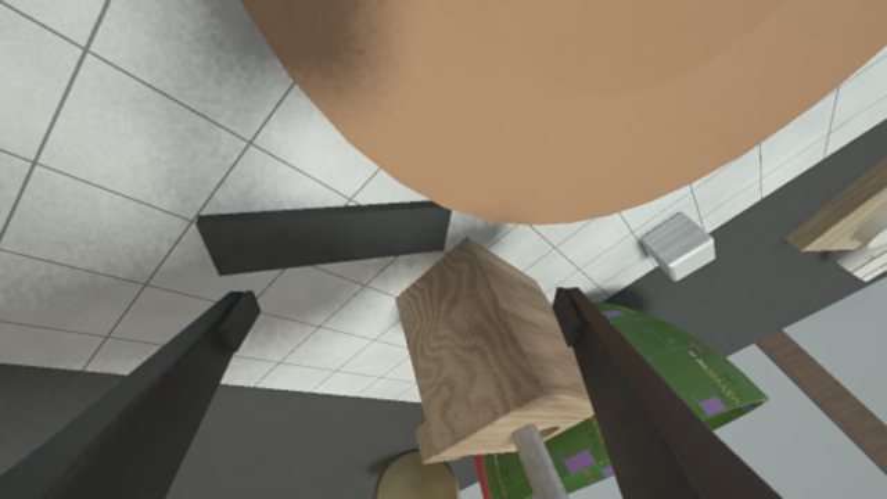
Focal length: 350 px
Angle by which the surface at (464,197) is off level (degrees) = 8
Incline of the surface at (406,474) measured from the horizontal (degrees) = 90
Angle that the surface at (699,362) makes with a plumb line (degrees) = 9
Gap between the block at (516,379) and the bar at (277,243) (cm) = 0.7
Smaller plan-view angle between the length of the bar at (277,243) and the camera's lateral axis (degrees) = 9
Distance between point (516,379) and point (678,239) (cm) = 12.8
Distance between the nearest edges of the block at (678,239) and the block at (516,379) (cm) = 6.2
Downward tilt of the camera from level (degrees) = 40
